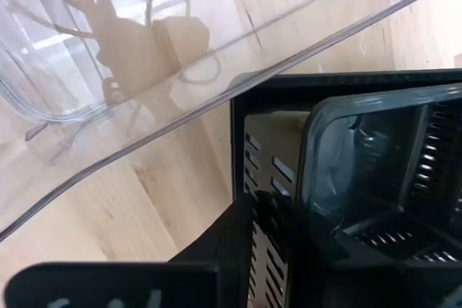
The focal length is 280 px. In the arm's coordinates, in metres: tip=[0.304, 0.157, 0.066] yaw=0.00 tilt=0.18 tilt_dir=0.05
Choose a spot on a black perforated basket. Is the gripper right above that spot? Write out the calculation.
Black perforated basket: pixel (380, 171)
Where the gripper would land: (264, 196)
Error right in the picture ≈ 0.109 m
Error up in the picture ≈ -0.028 m, ignoring height (the point only appears above the landing spot because of the viewpoint)
Picture right, in the arm's axes = (cos(yaw), sin(yaw)) = (cos(0.00), sin(0.00)) = (1.000, 0.000)
Picture up, in the arm's axes = (-sin(yaw), cos(yaw)) = (0.000, 1.000)
Move = error right · picture right + error up · picture up = 0.109 · (1.000, 0.000) + (-0.028) · (0.000, 1.000) = (0.109, -0.028) m
Target = tip + move = (0.304, 0.157) + (0.109, -0.028) = (0.413, 0.129) m
Distance to move = √(0.109² + (-0.028)²) = 0.113 m
Lined up (within 0.02 m)? 0.113 ≥ 0.02, so no
